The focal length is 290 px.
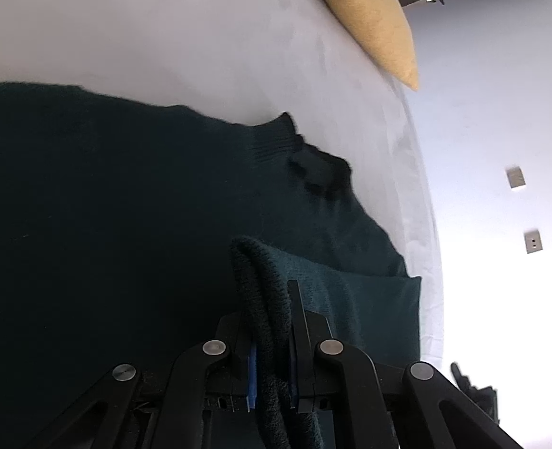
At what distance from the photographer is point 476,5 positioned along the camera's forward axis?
168.5 centimetres

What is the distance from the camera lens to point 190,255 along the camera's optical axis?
174mm

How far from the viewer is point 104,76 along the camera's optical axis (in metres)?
0.159

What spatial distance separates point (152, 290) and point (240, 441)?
11.5 cm

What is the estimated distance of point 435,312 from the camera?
658 millimetres

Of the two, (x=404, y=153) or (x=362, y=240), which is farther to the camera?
(x=404, y=153)

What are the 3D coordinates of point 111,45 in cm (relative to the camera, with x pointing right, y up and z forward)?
(-11.4, 12.4, 16.3)

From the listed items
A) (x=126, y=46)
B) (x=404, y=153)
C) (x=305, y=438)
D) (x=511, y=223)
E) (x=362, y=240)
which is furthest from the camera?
(x=511, y=223)

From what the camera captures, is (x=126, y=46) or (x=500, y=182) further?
(x=500, y=182)

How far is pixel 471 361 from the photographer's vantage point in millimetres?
1333

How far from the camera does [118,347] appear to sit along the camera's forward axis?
0.420 feet

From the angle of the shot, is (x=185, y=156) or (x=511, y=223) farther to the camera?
(x=511, y=223)

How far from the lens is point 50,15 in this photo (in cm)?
12.3

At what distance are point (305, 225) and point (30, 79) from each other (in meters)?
0.245

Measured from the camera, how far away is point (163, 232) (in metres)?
0.163

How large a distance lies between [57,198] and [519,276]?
188.5cm

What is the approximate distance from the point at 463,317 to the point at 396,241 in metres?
1.365

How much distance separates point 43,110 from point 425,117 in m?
2.277

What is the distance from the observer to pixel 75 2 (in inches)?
5.46

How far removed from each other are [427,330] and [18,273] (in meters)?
0.711

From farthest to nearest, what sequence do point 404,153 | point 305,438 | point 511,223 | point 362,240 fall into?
point 511,223 > point 404,153 > point 362,240 > point 305,438

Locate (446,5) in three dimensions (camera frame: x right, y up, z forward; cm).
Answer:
(154.3, 196.1, 188.8)

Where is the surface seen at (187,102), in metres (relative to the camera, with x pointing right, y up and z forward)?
(-0.067, 0.092, 0.212)
